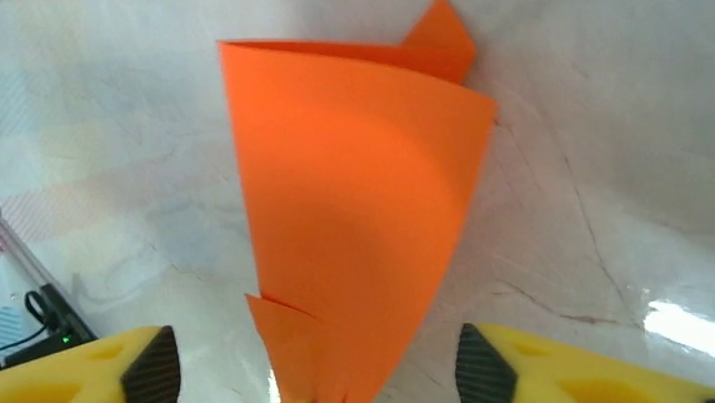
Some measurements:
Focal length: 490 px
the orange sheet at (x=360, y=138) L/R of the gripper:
Right.
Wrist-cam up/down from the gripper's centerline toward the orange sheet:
Up.
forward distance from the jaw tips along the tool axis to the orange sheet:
5.2 centimetres.
